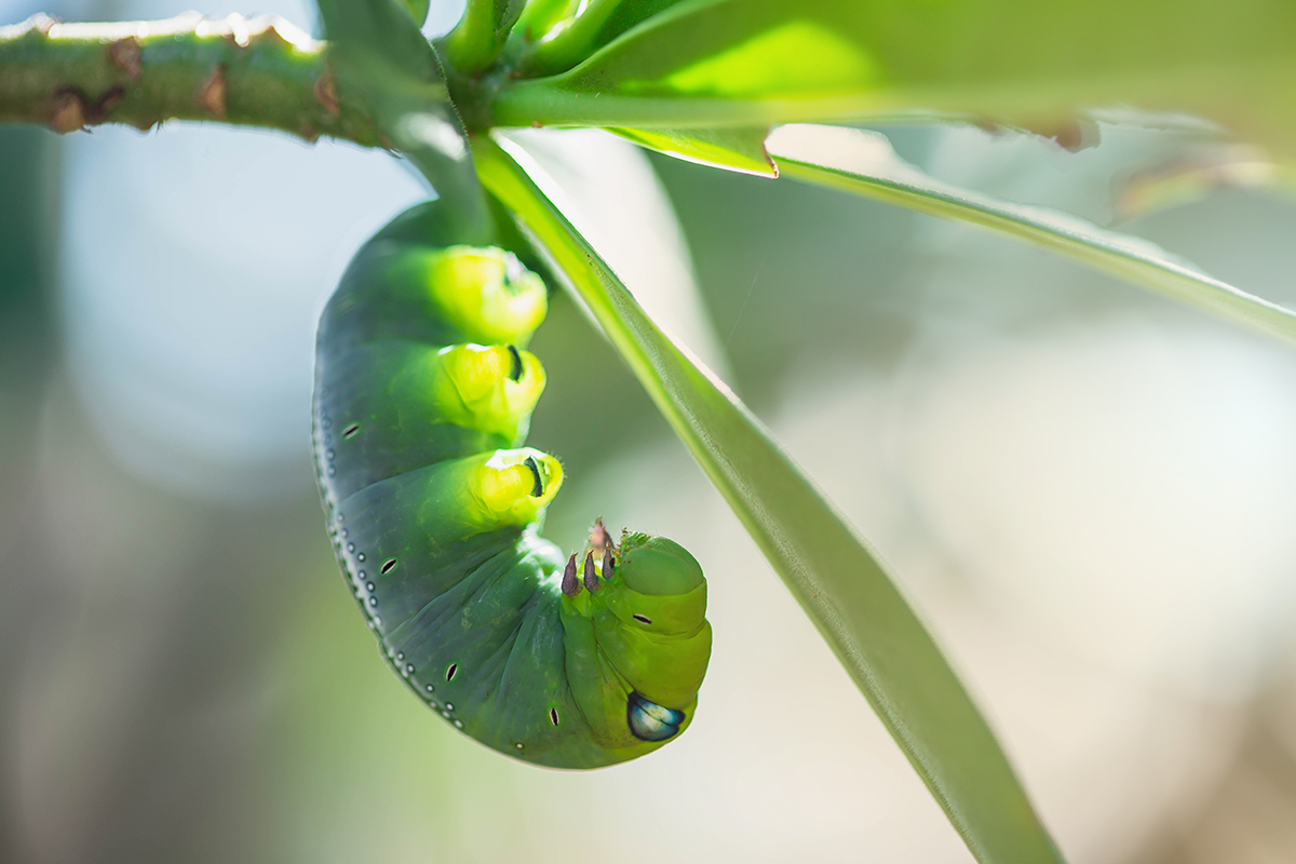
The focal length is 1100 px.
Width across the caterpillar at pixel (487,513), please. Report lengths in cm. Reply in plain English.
The physical width of the caterpillar at pixel (487,513) comes out to 1.5 centimeters.

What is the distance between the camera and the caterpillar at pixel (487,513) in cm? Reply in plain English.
The camera sees the caterpillar at pixel (487,513) at a depth of 6.9 centimeters.

